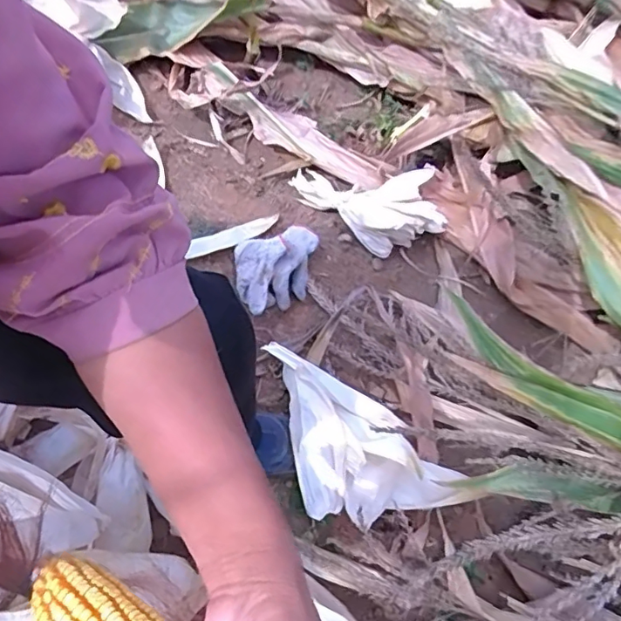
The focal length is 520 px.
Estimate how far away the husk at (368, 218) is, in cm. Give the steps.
Edges: (289, 183), (433, 177)
Actual size ≈ 24.6 cm
Size in pixels = √((433 - 289)² + (183 - 177)²) = 144 px
Distance = focal length · actual size / size in pixels = 520 · 24.6 / 144 = 88.8 cm
